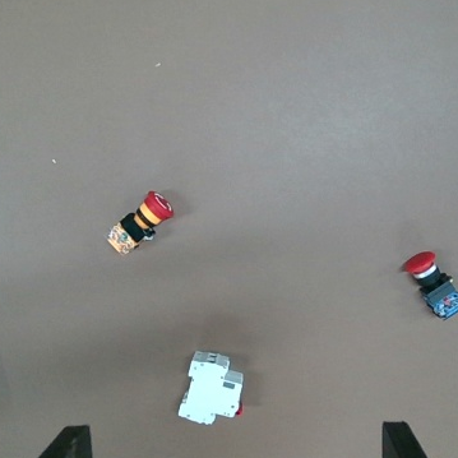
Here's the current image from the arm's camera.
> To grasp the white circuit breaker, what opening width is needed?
My estimate is 61 mm.
